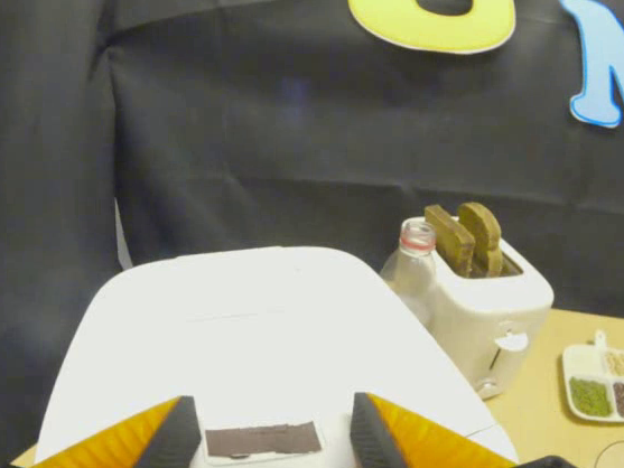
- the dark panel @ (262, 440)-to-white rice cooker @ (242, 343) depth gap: 0.069 metres.
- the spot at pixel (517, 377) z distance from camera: 0.402 metres.
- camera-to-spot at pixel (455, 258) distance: 0.396 metres.
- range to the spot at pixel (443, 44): 0.498 metres.
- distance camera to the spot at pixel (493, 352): 0.335 metres.
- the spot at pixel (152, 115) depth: 0.663 metres.
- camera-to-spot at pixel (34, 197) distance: 0.528 metres.
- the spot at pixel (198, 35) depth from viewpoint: 0.580 metres.
